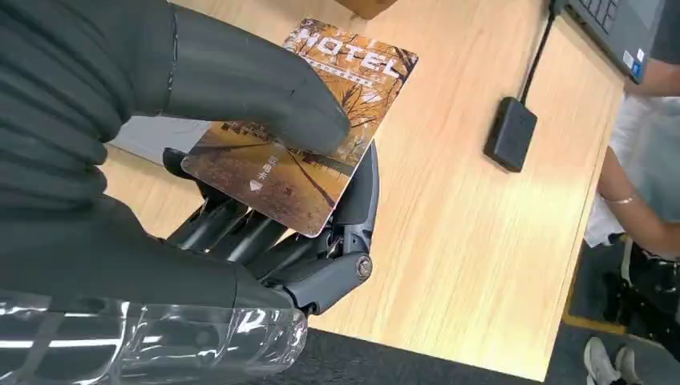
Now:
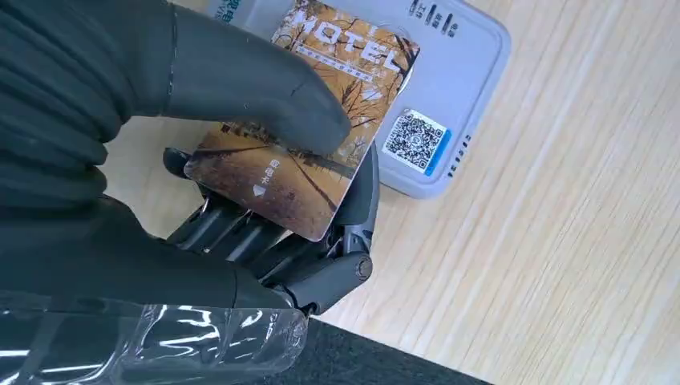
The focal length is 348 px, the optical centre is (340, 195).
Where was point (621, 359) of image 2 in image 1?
[383, 300]
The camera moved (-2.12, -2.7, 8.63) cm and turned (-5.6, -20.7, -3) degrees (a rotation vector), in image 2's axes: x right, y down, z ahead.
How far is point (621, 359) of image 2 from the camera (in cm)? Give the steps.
In image 1: (383, 300)
Lens distortion: small
Without the rotation = (383, 300) rotated by (5.6, 20.7, 3) degrees = (514, 279)
Shift in x = 514 - 621 = -107 px
Pixels from centre = 514 - 340 = 174 px
Depth = (focal length * move right - pixels from centre * move ahead) / shift = (348 * (-2.12) - 174 * 8.63) / (-107) = (-737.76 - 1501.62) / (-107) = -2239.38 / (-107) = 20.9 cm
